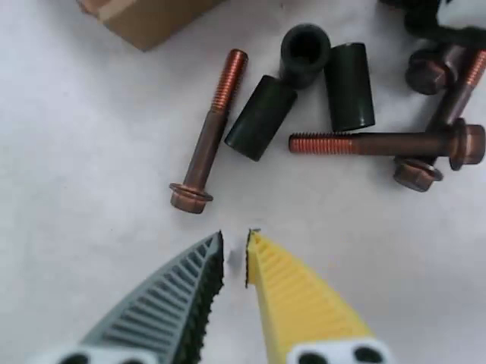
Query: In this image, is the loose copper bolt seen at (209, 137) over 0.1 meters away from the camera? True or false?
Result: True
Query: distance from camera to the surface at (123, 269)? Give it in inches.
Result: 6.5 inches
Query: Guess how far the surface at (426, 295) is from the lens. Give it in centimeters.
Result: 15.7 centimeters
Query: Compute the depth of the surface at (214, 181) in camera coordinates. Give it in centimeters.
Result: 16.0 centimeters
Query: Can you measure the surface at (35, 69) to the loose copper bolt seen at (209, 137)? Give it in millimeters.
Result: 91 millimeters
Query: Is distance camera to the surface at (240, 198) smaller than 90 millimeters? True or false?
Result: False
